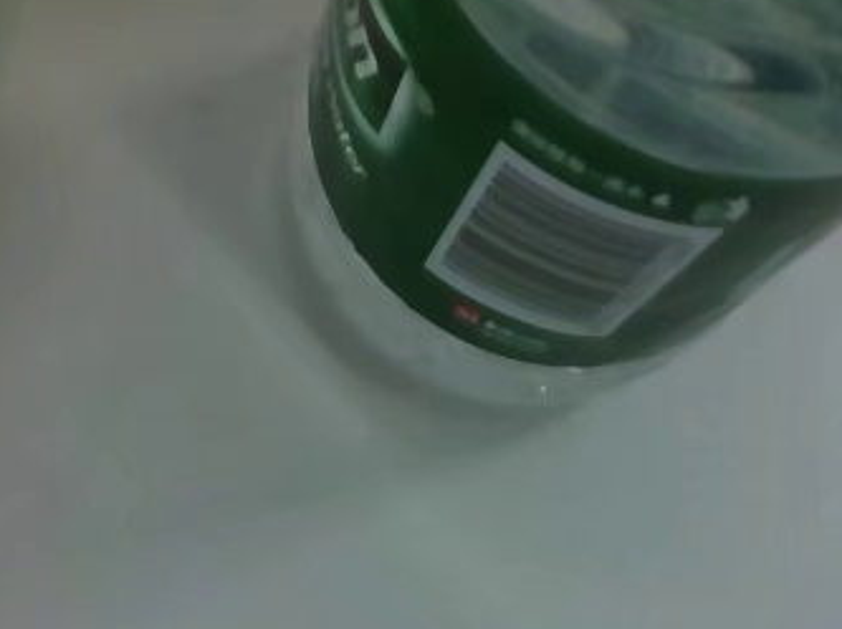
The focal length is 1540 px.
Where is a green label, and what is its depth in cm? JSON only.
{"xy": [552, 243], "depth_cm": 14.8}
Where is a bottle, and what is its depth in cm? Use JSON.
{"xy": [587, 114], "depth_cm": 12.7}
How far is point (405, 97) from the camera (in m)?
0.145
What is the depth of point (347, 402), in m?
0.201
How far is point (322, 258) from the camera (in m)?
0.187
